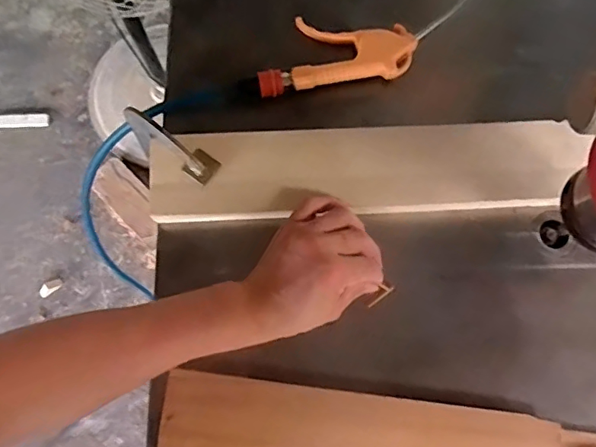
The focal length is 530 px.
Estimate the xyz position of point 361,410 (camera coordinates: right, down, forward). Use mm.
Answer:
(57, 167, 468)

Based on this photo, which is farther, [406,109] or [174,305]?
[406,109]

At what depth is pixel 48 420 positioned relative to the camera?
15.02 inches

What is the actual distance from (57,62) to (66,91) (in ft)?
0.290

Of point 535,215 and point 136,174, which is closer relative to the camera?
point 535,215

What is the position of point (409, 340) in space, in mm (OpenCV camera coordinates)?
(104, 108, 486)

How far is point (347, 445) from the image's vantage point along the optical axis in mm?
463

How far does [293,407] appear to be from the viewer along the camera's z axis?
46.9 cm

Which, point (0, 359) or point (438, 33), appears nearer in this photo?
point (0, 359)

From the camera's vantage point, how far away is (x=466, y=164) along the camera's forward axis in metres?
0.520

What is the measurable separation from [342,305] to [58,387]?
23.1 centimetres

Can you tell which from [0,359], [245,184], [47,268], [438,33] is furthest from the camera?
[47,268]

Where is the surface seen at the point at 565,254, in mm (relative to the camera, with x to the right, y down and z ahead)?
(272, 32, 531)

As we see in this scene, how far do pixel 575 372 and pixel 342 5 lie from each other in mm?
450

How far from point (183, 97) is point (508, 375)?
422mm

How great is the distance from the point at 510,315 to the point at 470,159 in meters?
0.158

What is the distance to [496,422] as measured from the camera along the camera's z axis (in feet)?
1.532

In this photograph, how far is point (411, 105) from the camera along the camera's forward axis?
0.569 meters

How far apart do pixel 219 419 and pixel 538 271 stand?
1.114 ft

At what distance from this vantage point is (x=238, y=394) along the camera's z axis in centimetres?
47.3

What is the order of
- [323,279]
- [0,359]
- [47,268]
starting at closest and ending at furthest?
[0,359]
[323,279]
[47,268]

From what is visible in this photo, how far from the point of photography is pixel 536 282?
52.3cm

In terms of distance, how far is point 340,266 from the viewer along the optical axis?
43.0 centimetres
